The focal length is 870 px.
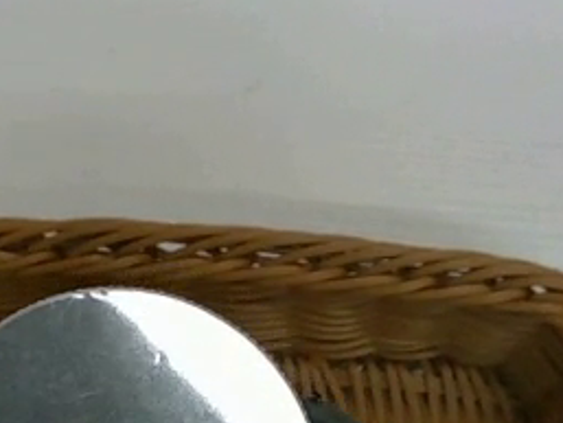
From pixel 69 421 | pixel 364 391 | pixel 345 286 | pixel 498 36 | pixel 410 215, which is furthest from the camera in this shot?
pixel 498 36

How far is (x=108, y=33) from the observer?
0.353 metres

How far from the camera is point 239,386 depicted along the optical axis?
0.110 meters

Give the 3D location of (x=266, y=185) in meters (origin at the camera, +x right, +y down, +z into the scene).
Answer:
(-0.006, -0.009, 0.327)

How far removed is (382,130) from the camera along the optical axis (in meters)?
0.336

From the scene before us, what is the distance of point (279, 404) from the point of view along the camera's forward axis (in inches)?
4.32

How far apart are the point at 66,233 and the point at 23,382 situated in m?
0.149

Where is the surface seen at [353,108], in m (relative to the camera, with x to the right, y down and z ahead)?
(0.026, -0.038, 0.339)

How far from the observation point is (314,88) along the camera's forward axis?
34.2 cm

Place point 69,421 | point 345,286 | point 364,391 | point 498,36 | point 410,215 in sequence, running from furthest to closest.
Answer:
point 498,36, point 410,215, point 364,391, point 345,286, point 69,421

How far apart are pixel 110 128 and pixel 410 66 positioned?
0.384ft

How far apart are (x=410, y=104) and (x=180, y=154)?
0.289 ft

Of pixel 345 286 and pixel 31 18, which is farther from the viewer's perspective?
pixel 31 18

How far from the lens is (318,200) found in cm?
32.4

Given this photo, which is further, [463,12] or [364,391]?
[463,12]

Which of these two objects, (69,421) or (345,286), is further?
(345,286)

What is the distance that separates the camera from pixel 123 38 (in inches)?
13.85

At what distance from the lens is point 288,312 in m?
0.269

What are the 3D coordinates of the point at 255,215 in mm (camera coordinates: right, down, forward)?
(-10, 2, 322)

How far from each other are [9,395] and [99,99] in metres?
0.245

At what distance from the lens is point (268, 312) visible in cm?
27.0
